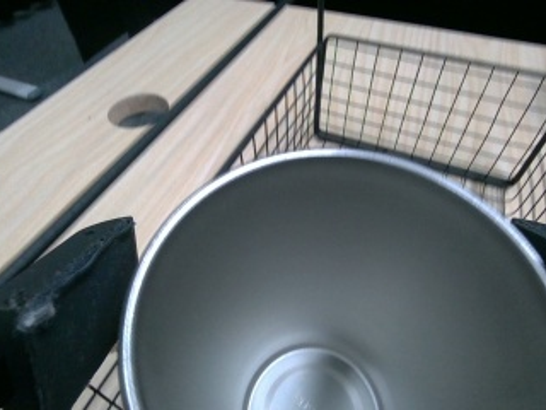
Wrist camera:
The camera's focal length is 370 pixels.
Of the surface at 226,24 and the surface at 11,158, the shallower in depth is the surface at 11,158.
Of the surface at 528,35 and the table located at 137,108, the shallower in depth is the table located at 137,108.
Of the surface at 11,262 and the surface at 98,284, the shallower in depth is the surface at 98,284.
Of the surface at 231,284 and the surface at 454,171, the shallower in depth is the surface at 231,284.
